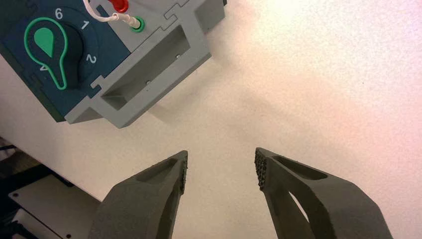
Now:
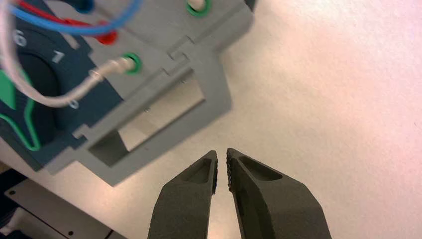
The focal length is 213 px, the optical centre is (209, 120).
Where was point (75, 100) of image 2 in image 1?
[94, 56]
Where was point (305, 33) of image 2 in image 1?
[268, 17]
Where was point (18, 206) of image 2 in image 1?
[20, 208]
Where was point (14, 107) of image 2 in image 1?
[51, 56]
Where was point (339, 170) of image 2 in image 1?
[311, 128]
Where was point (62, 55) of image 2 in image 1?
[87, 23]
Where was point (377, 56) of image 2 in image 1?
[324, 31]
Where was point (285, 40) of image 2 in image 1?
[254, 24]
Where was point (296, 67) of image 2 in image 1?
[264, 44]
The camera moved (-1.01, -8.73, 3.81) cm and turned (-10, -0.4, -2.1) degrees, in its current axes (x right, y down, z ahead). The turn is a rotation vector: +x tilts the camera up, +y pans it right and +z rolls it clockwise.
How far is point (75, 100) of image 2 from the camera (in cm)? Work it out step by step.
Match in image 1: (94, 56)
Lens distortion: small
Without the rotation = (94, 56) rotated by (10, 0.4, 2.1) degrees = (91, 9)
Disparity in y = 9 - 100 = -91 px
Pixels from centre = 9 - 120 = -111 px
Depth = (focal length * move down - pixels from centre * move ahead) / disparity = (213 * (-8.73) - (-111) * 3.81) / (-91) = (-1859.49 - (-422.91)) / (-91) = -1436.58 / (-91) = 15.8 cm
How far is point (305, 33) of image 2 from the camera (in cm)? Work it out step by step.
Match in image 1: (268, 17)
Lens distortion: small
Without the rotation = (268, 17) rotated by (10, 0.4, 2.1) degrees = (281, -31)
Disparity in y = -31 - 33 = -64 px
Pixels from centre = -31 - 120 = -151 px
Depth = (focal length * move down - pixels from centre * move ahead) / disparity = (213 * (-8.73) - (-151) * 3.81) / (-64) = (-1859.49 - (-575.31)) / (-64) = -1284.18 / (-64) = 20.1 cm
